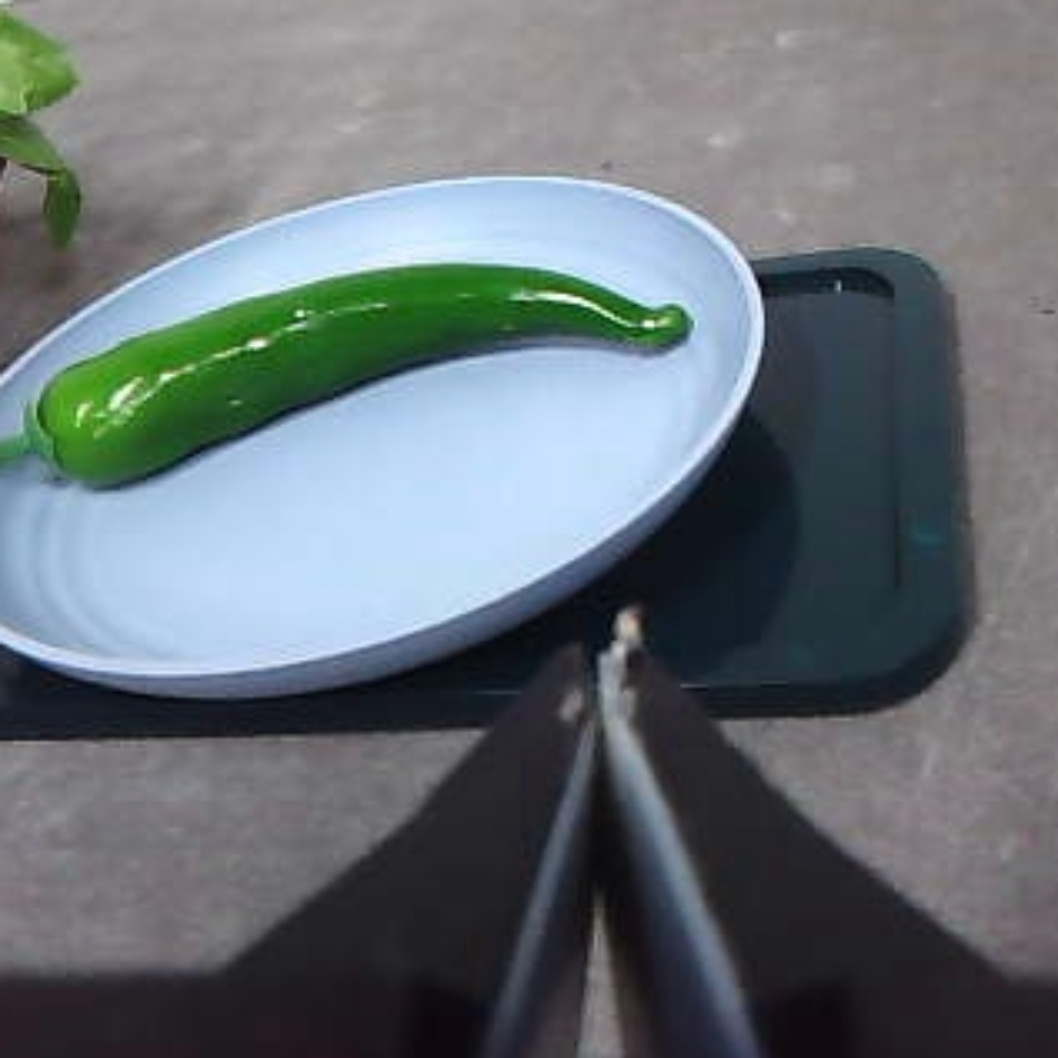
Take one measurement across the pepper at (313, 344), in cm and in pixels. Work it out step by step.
True span ≈ 3.1 cm
Edge pixels: (298, 284), (327, 400)
Span in pixels = √((327 − 298)² + (400 − 284)²) = 120 px
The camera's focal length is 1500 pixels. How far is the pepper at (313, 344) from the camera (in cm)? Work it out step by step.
Distance = focal length × true span ÷ span in pixels = 1500 × 3.1 ÷ 120 = 38.8 cm
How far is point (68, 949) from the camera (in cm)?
27.1
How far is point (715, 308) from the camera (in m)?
0.367
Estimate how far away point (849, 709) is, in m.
0.281
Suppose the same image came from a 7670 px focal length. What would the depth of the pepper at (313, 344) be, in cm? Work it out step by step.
Distance = focal length × true span ÷ span in pixels = 7670 × 3.1 ÷ 120 = 198.1 cm
